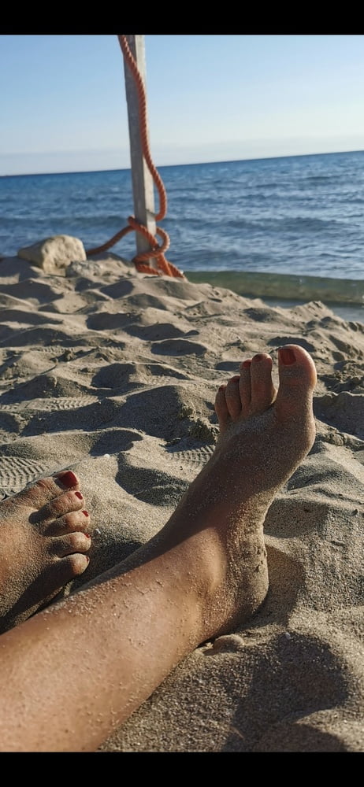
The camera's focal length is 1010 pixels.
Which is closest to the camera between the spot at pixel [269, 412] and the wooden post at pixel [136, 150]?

the spot at pixel [269, 412]

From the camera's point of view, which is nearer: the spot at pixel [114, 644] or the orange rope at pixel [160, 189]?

the spot at pixel [114, 644]

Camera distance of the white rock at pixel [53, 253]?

approx. 4.80 m

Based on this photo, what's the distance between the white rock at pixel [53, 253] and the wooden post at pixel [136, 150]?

approx. 0.68 m

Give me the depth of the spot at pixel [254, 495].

approx. 2.43 m

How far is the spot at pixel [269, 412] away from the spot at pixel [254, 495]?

approx. 0.23 m

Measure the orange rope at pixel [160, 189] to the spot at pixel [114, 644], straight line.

approx. 2.69 m

